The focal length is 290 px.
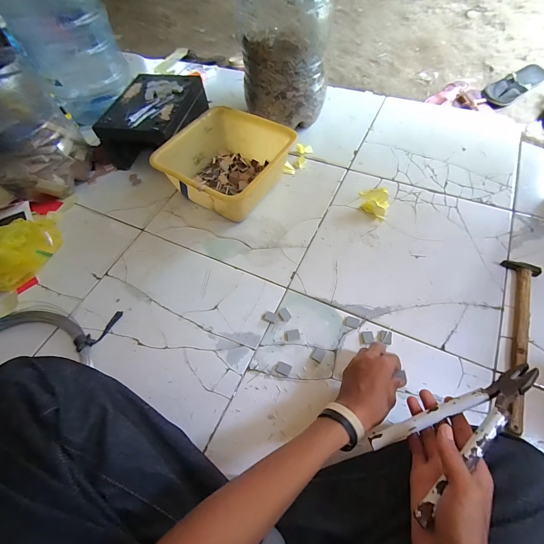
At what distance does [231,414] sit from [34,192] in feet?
2.355

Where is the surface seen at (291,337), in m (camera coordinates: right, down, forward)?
(0.038, 0.126, 0.558)

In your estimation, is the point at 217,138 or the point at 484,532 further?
the point at 217,138

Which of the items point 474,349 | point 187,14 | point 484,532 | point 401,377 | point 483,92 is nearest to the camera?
point 484,532

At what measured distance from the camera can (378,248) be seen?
0.646m

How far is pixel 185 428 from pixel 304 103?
81.3cm

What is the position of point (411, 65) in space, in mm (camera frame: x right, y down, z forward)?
(581, -864, 1205)

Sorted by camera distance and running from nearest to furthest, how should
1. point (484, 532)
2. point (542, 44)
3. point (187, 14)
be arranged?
point (484, 532) < point (542, 44) < point (187, 14)

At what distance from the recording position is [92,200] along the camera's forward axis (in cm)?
80.0

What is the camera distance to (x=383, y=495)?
1.163ft

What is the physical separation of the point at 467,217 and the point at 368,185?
0.239 m

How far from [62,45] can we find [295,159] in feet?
2.521

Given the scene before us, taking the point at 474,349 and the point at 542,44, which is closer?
the point at 474,349

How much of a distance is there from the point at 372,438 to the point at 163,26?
85.90 inches

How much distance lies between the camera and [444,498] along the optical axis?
0.906 ft

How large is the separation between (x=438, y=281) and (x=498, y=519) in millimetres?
395

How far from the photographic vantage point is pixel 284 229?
68.7 cm

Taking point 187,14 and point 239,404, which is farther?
point 187,14

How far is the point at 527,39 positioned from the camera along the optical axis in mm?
1148

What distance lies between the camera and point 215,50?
1538mm

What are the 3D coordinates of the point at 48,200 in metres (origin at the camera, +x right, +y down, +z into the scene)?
(-0.583, -0.186, 0.754)

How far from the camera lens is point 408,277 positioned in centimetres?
60.5

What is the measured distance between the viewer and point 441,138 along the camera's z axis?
81.5 cm
